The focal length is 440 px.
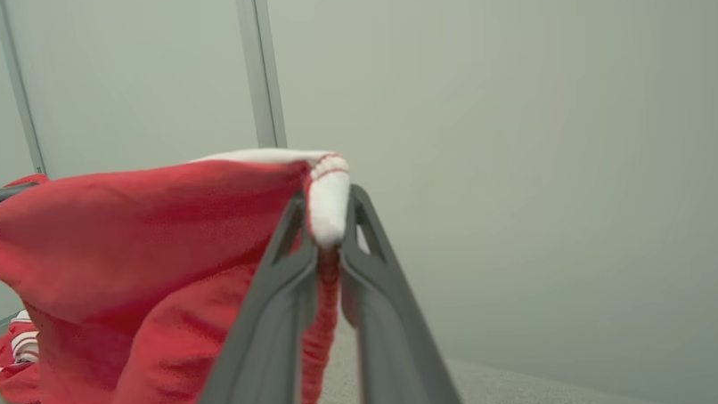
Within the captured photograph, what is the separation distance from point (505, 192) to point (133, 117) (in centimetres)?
82.7

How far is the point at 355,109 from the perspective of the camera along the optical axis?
2.349 feet

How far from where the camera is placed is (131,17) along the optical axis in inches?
34.82

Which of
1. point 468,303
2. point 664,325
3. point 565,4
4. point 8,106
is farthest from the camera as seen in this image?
point 8,106

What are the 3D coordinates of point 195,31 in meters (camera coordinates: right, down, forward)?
(-0.320, -0.336, 0.816)

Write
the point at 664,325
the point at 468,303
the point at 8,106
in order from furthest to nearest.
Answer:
1. the point at 8,106
2. the point at 468,303
3. the point at 664,325

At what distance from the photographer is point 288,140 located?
77.1 cm

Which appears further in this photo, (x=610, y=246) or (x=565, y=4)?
(x=610, y=246)

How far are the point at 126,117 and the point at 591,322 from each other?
1.00 metres

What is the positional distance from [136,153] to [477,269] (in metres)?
0.81

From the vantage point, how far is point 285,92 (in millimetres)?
774

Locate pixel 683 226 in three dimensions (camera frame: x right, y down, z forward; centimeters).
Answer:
(38.3, 2.8, 55.7)

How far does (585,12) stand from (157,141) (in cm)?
85.3

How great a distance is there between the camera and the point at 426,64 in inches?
25.19

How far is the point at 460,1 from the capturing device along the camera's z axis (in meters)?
0.59

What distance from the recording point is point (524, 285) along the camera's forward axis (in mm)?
676

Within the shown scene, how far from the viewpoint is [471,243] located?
69.6 cm

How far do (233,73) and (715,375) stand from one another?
2.766 ft

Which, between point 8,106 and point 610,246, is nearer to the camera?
point 610,246

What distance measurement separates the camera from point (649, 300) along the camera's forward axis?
0.60m

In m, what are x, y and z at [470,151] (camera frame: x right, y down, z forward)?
(0.160, -0.073, 0.650)

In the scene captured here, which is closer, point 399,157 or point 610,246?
point 610,246

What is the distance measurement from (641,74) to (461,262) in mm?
348
